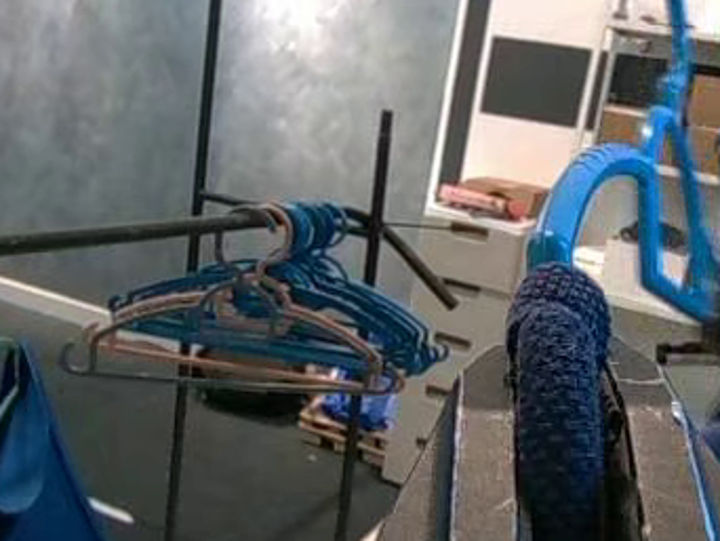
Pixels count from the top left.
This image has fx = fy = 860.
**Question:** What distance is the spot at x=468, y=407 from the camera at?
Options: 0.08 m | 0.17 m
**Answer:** 0.08 m

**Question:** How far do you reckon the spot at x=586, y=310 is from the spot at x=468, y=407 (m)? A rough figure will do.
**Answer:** 0.02 m

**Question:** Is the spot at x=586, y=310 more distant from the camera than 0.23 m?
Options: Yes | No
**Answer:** No

